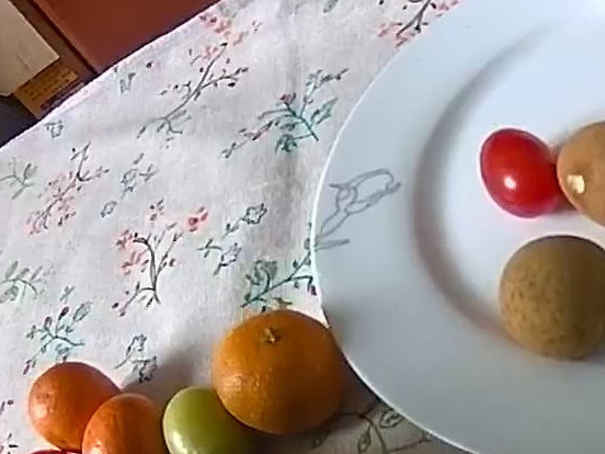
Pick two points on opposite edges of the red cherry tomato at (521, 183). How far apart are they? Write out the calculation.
Actual size: about 2.5 cm
Endpoints: (508, 128), (529, 216)
Size in the image = sqrt((529 - 508)^2 + (216 - 128)^2) = 90 px
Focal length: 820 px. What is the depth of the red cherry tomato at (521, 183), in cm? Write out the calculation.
Depth = focal length * actual size / size in the image = 820 * 2.5 / 90 = 22.8 cm
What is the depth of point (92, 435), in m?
0.227
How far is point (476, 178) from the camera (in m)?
0.238
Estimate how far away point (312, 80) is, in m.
0.321
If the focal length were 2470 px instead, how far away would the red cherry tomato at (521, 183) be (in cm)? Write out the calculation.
Depth = focal length * actual size / size in the image = 2470 * 2.5 / 90 = 68.6 cm
